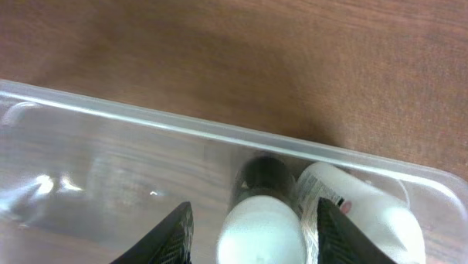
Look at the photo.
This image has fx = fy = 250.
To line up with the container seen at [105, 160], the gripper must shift left.
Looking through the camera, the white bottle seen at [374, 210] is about 10 centimetres away.
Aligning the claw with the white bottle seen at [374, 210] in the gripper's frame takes 5 centimetres to the right and 0 centimetres up.
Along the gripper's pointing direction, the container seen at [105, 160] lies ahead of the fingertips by 10 centimetres.
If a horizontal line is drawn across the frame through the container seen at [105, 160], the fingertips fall below it.
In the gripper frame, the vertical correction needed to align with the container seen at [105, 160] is 4 centimetres down.
